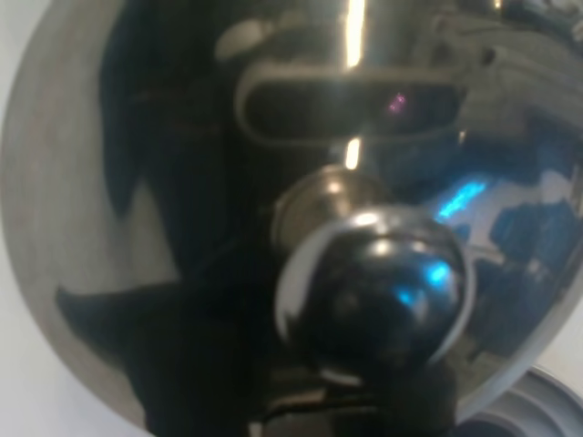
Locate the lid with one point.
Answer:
[373,286]

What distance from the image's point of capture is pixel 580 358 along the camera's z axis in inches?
9.31
